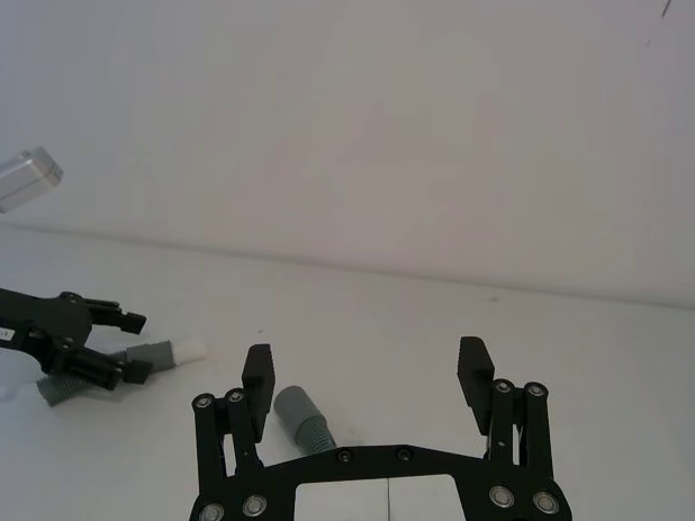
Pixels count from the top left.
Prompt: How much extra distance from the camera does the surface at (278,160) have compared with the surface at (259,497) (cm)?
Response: About 45.4 centimetres

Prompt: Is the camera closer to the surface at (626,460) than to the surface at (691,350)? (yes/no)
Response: Yes

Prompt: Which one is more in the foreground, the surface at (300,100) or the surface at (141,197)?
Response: The surface at (300,100)

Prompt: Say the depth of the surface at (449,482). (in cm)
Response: About 10.6 centimetres

